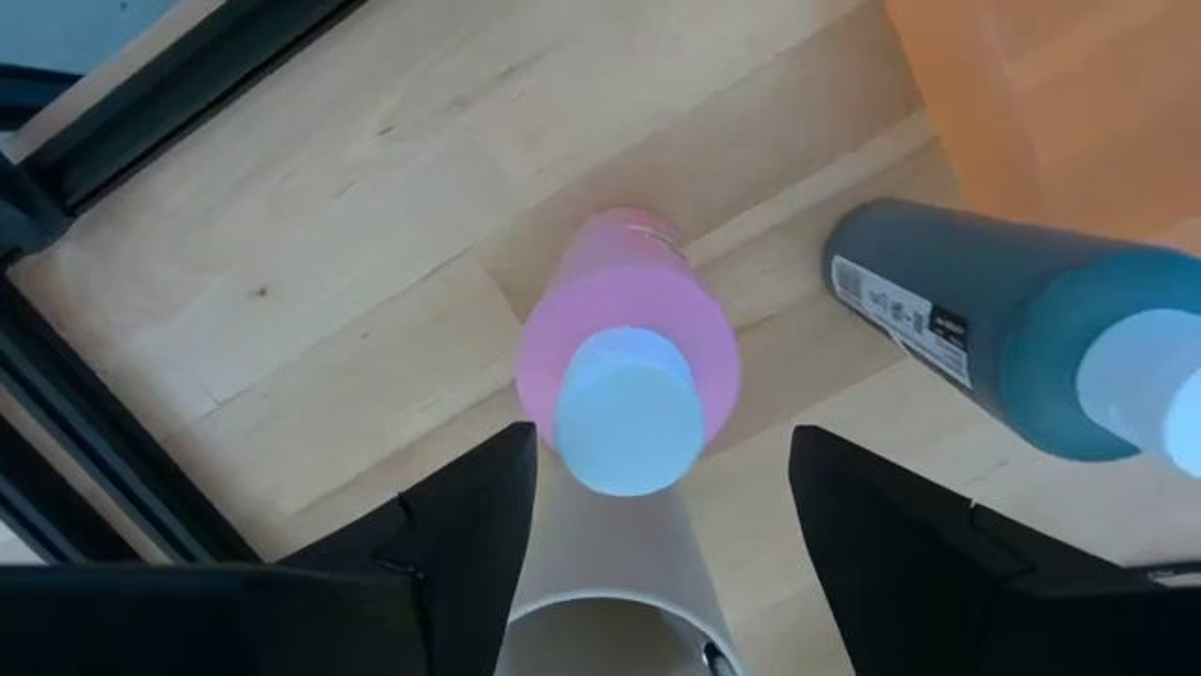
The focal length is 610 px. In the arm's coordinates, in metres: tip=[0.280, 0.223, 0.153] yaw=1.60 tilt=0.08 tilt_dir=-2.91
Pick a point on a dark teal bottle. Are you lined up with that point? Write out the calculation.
Dark teal bottle: at (1014, 320)
Going straight down, the gripper lands at: (662, 450)
Gap right in the picture ~ 0.080 m
Gap up in the picture ~ 0.018 m
Picture right, in the arm's axes = (cos(yaw), sin(yaw)) = (cos(1.60), sin(1.60)) = (-0.029, 1.000)
Picture up, in the arm's axes = (-sin(yaw), cos(yaw)) = (-1.000, -0.029)
Move = gap right * picture right + gap up * picture up = 0.080 * (-0.029, 1.000) + 0.018 * (-1.000, -0.029) = (-0.020, 0.079) m
Goal = tip + move = (0.280, 0.223) + (-0.020, 0.079) = (0.260, 0.302) m
Length of the move = sqrt((-0.020)**2 + 0.079**2) = 0.081 m
Lined up (within 0.02 m)? 0.081 >= 0.02, so no
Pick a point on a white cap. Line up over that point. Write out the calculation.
White cap: at (629, 378)
Going straight down, the gripper lands at: (662, 450)
Gap right in the picture ~ -0.007 m
Gap up in the picture ~ 0.015 m
Picture right, in the arm's axes = (cos(yaw), sin(yaw)) = (cos(1.60), sin(1.60)) = (-0.029, 1.000)
Picture up, in the arm's axes = (-sin(yaw), cos(yaw)) = (-1.000, -0.029)
Move = gap right * picture right + gap up * picture up = -0.007 * (-0.029, 1.000) + 0.015 * (-1.000, -0.029) = (-0.015, -0.007) m
Goal = tip + move = (0.280, 0.223) + (-0.015, -0.007) = (0.265, 0.216) m
Length of the move = sqrt((-0.015)**2 + (-0.007)**2) = 0.017 m
Lined up to begin with (within 0.02 m)? 0.017 < 0.02, so yes
